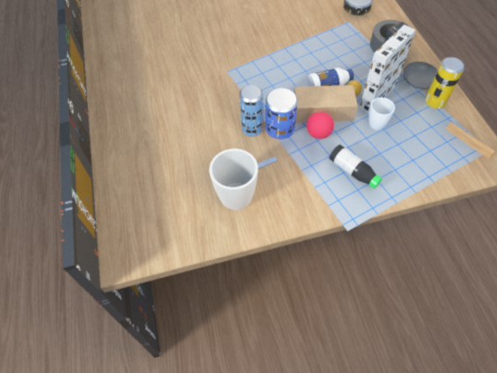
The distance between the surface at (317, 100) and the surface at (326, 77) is 0.088 m.
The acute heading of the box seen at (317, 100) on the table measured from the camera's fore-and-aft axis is 89 deg.
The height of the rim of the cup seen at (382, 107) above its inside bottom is 0.063 m.
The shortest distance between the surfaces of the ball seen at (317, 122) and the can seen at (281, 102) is 0.027 m.
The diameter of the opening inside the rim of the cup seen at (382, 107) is 0.051 m.
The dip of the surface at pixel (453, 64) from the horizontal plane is 1 deg.
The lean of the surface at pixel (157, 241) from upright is 90 deg.
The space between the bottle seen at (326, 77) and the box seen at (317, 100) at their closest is 0.009 m.
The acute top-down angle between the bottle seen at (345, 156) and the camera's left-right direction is 46 deg.
